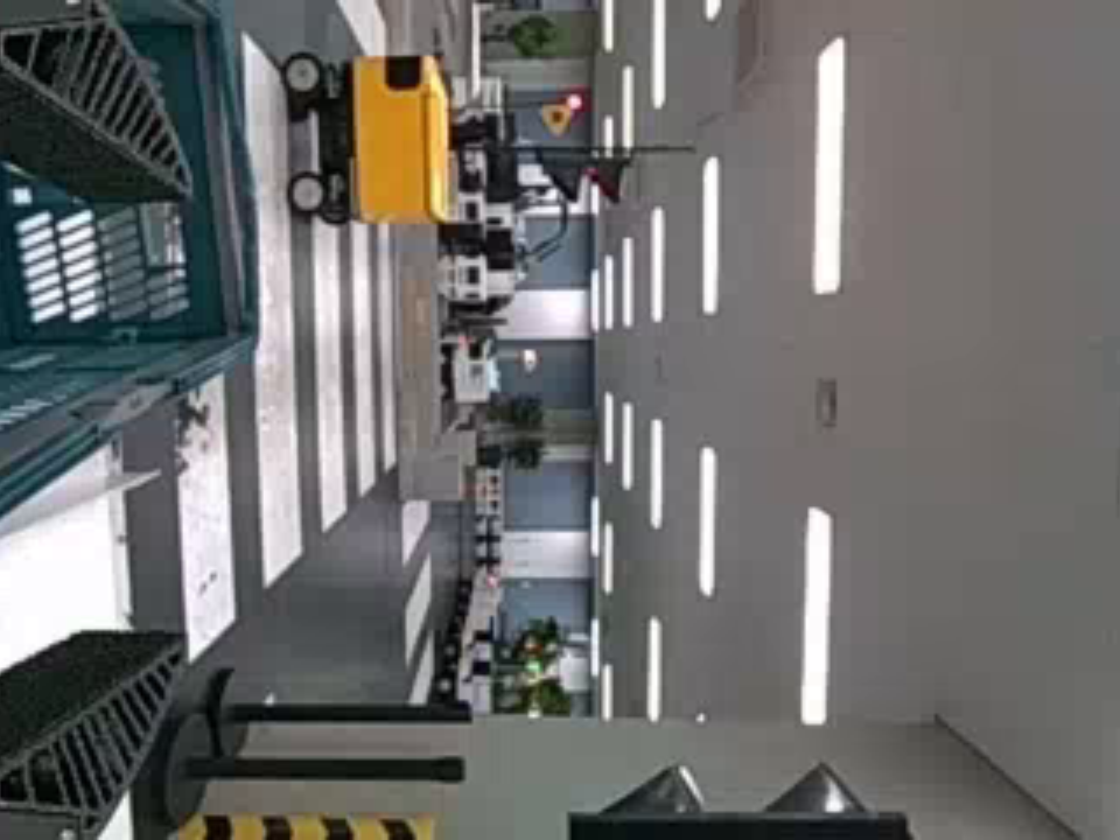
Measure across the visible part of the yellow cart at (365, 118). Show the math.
Actual size ≈ 68.8 cm
Edge pixels: (365, 61), (365, 218)
Size in the image = 218 − 61 = 157 px
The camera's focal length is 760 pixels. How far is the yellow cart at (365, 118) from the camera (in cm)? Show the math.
Distance = focal length × actual size / size in the image = 760 × 68.8 / 157 = 333.0 cm
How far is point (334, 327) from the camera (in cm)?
436.4
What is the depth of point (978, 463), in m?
2.670
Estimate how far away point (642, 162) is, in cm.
937.1
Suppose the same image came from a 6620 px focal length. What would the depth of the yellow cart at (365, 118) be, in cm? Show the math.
Distance = focal length × actual size / size in the image = 6620 × 68.8 / 157 = 2901.0 cm
